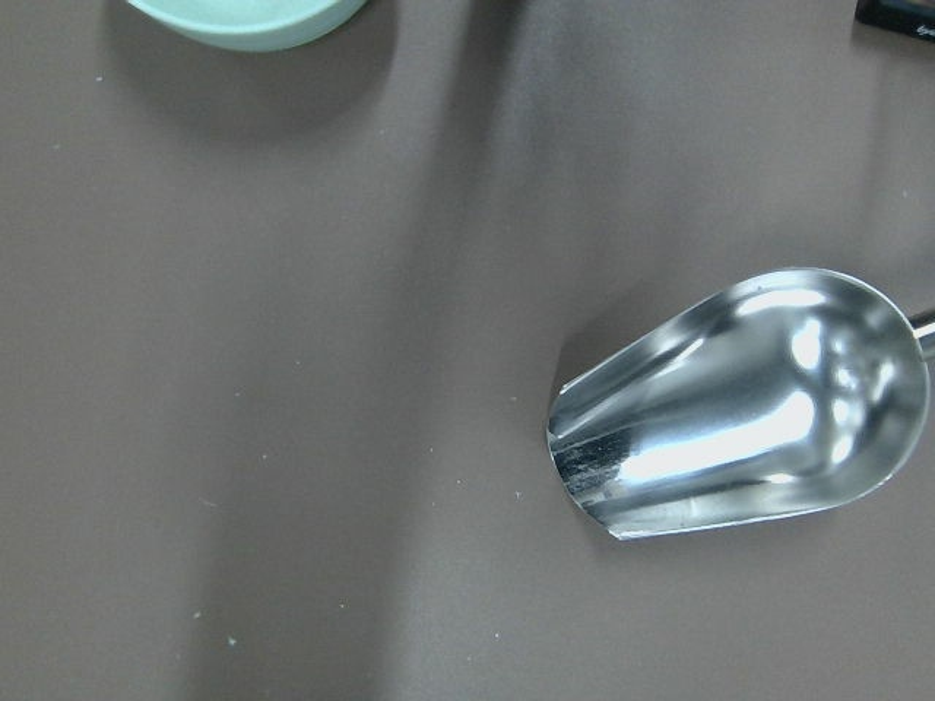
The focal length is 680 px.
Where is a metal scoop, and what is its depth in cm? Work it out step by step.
Position in the image: (775, 402)
Edges: (726, 290), (764, 519)
Apparent span = sqrt((764 - 726)^2 + (519 - 290)^2) = 232 px
Real span: about 9.7 cm
Distance from the camera = focal length * real span / apparent span = 680 * 9.7 / 232 = 28.4 cm
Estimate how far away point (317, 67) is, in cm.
31.0
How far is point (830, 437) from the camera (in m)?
0.278
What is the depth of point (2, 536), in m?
0.302
